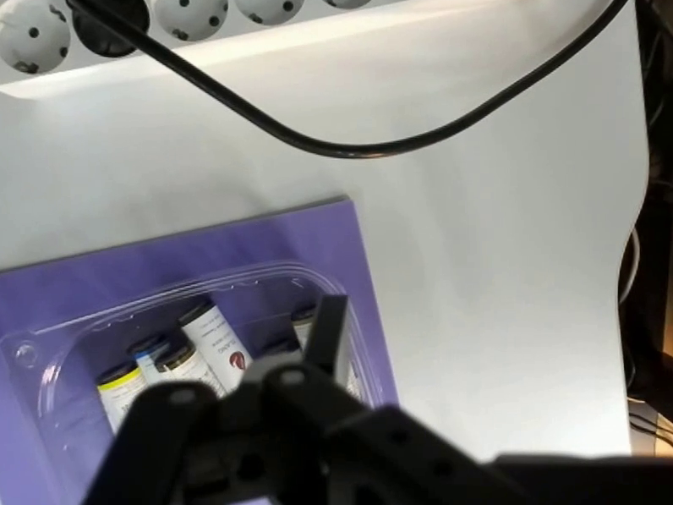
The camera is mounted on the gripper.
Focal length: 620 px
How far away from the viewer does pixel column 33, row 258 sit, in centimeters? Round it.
40 cm
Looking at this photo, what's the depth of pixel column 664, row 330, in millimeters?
1092 mm
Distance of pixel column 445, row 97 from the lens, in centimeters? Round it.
37 cm
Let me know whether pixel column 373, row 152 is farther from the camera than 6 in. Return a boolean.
true
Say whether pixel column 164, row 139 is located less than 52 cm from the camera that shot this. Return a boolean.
true
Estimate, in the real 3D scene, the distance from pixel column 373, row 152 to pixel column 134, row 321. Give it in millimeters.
180 mm
